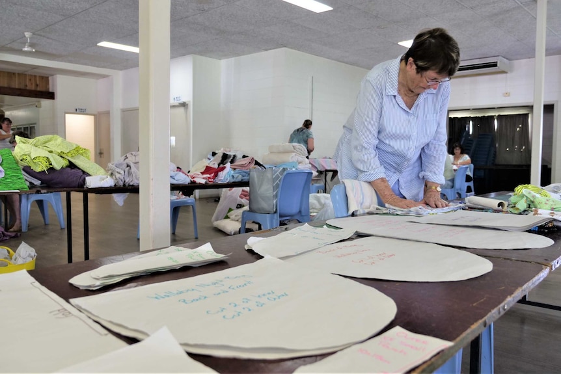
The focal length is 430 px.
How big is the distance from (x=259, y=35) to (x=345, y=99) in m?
2.85

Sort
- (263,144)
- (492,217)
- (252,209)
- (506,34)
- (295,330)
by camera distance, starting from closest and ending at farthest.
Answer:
(295,330), (492,217), (252,209), (506,34), (263,144)

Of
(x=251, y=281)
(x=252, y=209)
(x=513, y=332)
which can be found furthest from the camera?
(x=252, y=209)

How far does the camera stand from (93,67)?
32.1 feet

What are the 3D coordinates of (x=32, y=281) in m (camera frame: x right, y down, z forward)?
(-0.38, 0.14, 0.66)

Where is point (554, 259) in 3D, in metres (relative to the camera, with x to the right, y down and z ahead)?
(0.55, 0.15, 0.87)

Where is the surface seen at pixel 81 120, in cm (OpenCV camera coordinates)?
(-534, -178, 1163)

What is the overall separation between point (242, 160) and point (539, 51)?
11.2 feet

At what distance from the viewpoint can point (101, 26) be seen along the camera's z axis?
21.7 feet

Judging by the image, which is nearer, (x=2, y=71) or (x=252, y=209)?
(x=252, y=209)

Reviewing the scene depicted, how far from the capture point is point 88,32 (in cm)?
690

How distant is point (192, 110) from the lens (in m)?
8.24

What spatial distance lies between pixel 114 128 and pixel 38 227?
587 cm

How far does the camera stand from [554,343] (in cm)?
200

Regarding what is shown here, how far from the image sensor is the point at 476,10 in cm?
565

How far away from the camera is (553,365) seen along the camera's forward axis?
1777mm

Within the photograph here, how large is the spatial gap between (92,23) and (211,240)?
6.55 metres

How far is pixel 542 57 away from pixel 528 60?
4.36 meters

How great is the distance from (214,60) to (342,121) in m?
2.89

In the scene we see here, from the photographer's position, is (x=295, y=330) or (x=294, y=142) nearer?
(x=295, y=330)

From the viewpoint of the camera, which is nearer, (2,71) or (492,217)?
(492,217)

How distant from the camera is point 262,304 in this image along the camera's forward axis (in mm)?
549

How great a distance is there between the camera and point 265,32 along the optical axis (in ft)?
22.3
